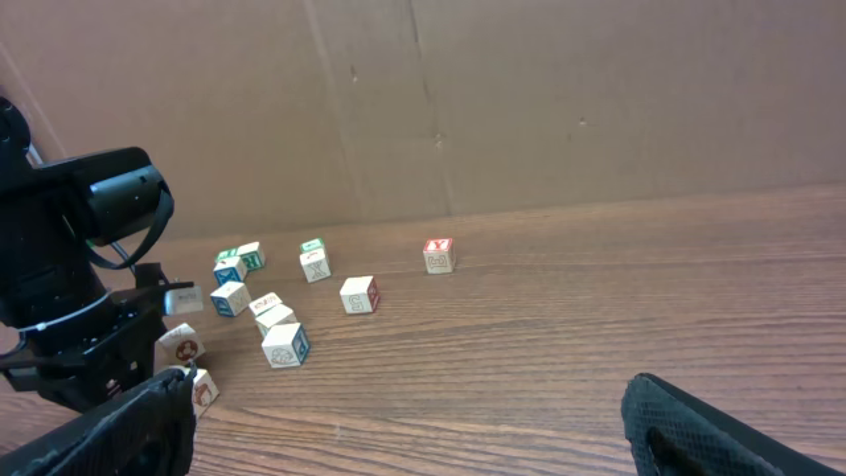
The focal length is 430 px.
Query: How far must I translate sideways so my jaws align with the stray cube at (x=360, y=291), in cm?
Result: Left: 6.4 centimeters
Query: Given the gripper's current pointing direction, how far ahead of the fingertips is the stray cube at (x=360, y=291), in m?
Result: Roughly 0.313 meters
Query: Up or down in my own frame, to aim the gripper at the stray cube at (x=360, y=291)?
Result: Down
